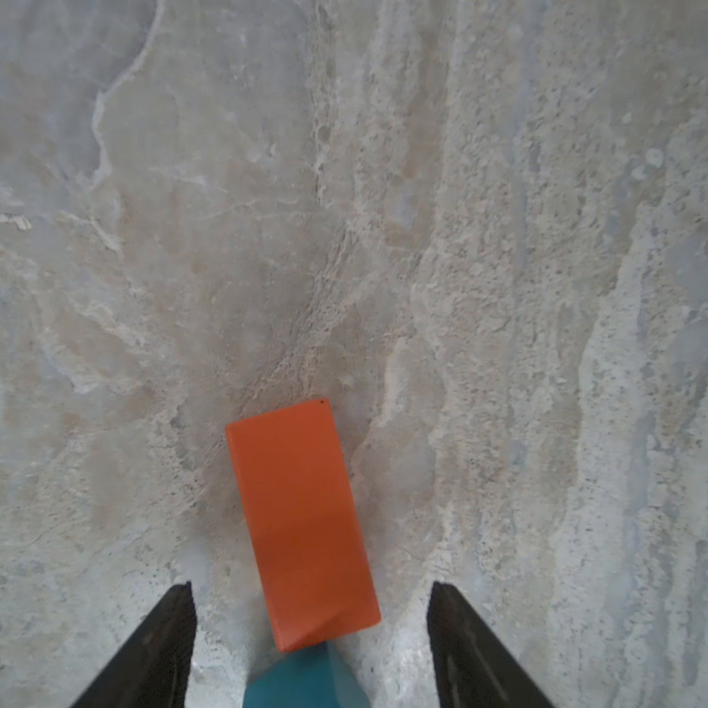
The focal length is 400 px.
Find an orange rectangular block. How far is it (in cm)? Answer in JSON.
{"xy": [288, 458], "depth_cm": 10.9}
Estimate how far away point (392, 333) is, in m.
0.127
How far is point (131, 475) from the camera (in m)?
0.122
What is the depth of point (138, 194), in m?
0.123
